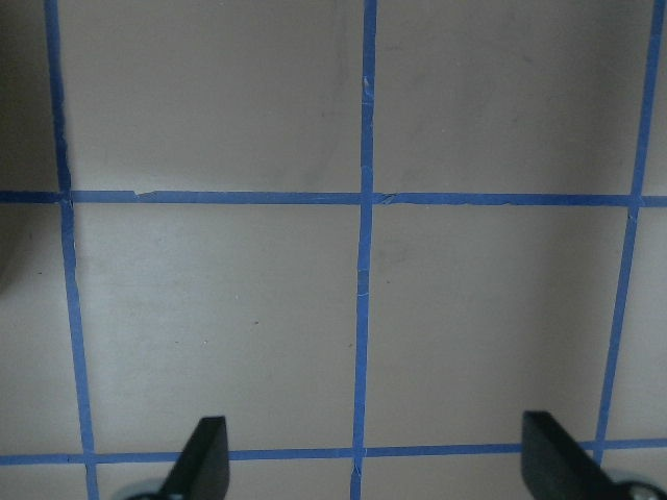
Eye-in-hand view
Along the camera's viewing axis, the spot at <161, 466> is 44.9 centimeters out.
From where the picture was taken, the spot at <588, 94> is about 40.5 centimeters away.
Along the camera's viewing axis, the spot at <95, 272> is 40.9 centimeters out.
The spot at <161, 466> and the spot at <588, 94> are 50.1 centimeters apart.
